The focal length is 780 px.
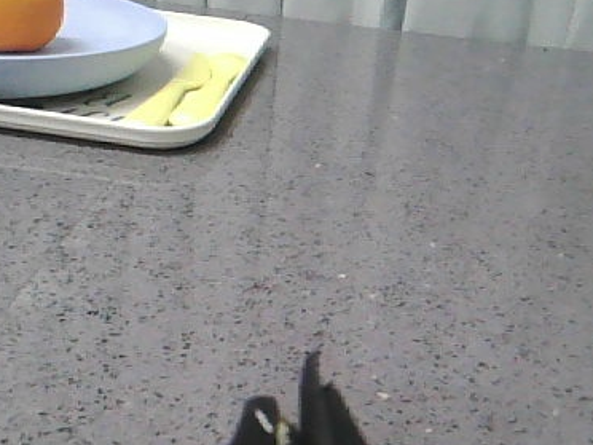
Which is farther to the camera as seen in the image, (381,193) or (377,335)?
(381,193)

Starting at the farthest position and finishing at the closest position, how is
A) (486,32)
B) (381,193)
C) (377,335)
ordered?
1. (486,32)
2. (381,193)
3. (377,335)

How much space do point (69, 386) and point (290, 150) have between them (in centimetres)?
22.5

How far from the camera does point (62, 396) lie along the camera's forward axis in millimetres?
232

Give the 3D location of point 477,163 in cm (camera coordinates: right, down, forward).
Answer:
(10.1, -3.3, 44.1)

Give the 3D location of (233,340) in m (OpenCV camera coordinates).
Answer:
(-0.021, 0.040, 0.265)

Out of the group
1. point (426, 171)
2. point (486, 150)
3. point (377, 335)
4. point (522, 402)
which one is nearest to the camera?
point (522, 402)

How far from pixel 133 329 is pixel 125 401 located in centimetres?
3.7

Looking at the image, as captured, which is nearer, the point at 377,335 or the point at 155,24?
the point at 377,335

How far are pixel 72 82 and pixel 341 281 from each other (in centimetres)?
21.0

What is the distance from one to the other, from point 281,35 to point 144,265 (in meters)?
0.405

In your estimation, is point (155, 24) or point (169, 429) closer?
point (169, 429)

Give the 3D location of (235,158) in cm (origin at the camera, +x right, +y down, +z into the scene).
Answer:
(-3.2, -3.4, 41.3)

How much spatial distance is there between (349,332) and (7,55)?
13.15 inches

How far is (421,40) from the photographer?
0.703 meters

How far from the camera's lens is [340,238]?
0.342 metres

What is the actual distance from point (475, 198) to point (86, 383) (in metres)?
0.229

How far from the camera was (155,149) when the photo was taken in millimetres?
413

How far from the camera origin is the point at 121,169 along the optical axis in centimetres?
38.5

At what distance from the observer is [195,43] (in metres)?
0.606

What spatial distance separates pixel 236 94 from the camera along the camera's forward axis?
0.512 metres

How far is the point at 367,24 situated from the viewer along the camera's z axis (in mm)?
739

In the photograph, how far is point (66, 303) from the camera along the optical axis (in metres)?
0.276
